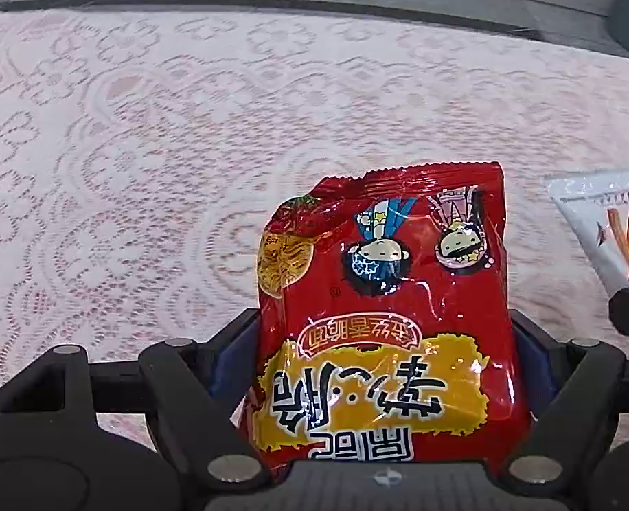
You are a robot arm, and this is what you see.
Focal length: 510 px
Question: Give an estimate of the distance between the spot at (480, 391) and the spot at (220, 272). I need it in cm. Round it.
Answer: 20cm.

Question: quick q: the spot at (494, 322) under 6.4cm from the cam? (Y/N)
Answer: N.

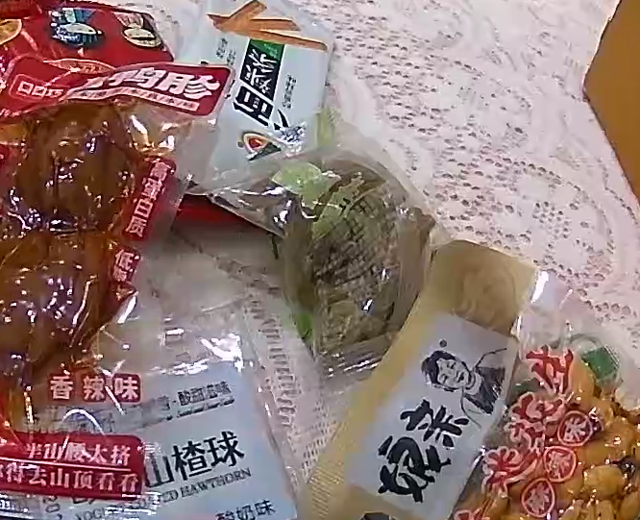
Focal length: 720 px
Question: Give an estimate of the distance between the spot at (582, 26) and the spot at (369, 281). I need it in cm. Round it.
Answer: 30cm.

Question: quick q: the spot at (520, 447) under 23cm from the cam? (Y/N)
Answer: Y.

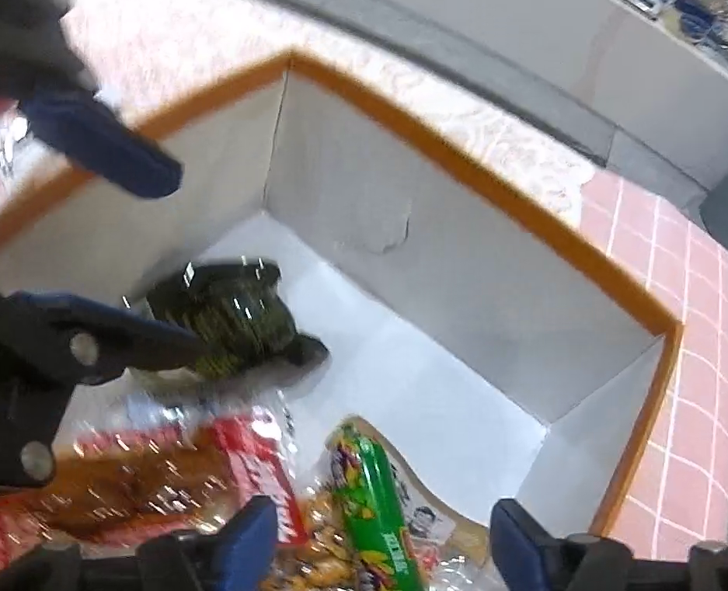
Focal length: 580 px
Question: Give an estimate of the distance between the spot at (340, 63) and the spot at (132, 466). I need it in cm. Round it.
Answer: 36cm.

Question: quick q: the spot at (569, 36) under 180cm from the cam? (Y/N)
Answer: Y.

